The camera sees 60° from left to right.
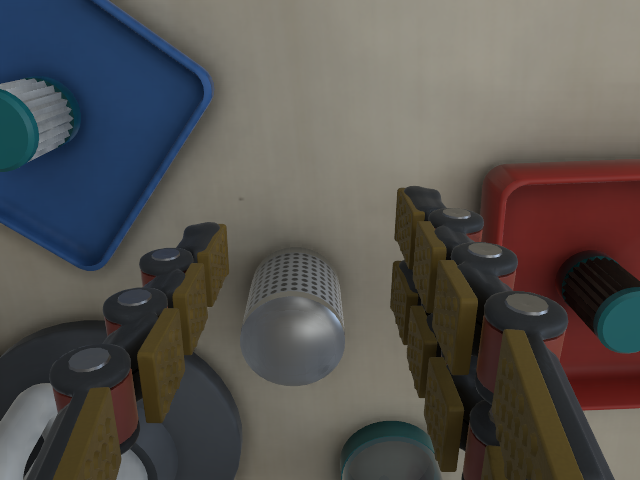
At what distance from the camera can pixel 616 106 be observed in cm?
24.4

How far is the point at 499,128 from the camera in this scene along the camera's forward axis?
0.247 metres

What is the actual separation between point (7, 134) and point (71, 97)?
0.043 meters

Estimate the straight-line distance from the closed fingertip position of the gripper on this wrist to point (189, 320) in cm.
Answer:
4.3

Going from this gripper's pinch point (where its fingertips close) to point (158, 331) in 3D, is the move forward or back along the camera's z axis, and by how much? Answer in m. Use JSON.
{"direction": "back", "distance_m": 0.049}

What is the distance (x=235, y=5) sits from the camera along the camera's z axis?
226 mm

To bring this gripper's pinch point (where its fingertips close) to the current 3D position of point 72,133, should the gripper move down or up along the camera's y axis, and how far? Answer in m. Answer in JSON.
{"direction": "up", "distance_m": 0.056}

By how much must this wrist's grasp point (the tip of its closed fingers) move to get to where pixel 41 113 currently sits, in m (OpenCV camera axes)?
(-0.102, -0.058, 0.038)

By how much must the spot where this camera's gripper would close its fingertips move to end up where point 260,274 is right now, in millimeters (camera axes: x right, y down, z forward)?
(-24, 6, 85)

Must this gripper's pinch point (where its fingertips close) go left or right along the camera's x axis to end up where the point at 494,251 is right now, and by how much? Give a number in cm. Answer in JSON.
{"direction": "right", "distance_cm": 4.3}

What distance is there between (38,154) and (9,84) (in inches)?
1.06

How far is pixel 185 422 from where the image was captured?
28.4 centimetres

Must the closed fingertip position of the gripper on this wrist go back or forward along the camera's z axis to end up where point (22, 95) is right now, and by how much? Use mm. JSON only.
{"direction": "forward", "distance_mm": 32}

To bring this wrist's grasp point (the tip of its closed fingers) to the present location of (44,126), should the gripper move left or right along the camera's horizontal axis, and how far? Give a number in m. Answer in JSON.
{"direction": "left", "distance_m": 0.101}

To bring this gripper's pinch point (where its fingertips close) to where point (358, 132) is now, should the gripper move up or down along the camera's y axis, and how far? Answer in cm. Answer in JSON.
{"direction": "up", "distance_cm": 5.9}

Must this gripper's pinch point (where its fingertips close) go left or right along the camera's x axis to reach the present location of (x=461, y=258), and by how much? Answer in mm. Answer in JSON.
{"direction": "right", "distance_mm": 35}

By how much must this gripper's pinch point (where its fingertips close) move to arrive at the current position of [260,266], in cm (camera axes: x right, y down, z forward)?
(-2.5, 0.2, 9.6)

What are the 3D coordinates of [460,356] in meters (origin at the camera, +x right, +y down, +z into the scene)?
(0.029, 0.024, 0.112)

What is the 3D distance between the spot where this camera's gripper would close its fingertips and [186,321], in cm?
4.4

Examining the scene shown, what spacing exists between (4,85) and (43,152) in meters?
0.027
